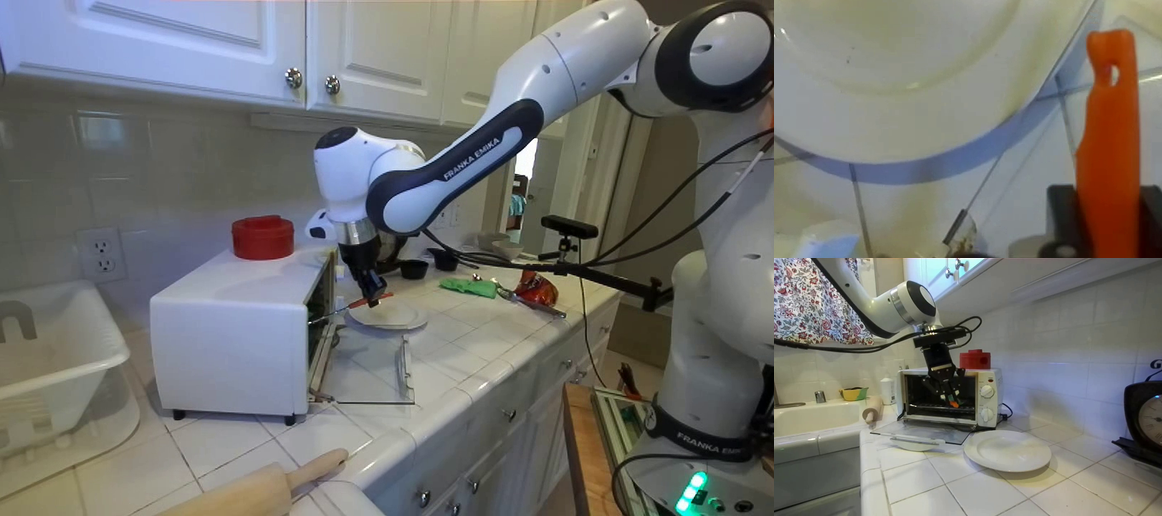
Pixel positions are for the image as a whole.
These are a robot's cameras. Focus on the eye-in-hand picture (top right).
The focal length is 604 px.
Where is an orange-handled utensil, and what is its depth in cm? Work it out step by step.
Position in the image: (1112, 125)
Edge pixels: (1075, 173), (1138, 172)
Apparent span = sqrt((1138 - 1075)**2 + (173 - 172)**2) = 63 px
Actual span ~ 1.7 cm
Distance = focal length * actual span / apparent span = 604 * 1.7 / 63 = 16.3 cm
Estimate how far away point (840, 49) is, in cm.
29.8
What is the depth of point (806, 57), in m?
0.300
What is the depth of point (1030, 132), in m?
0.292
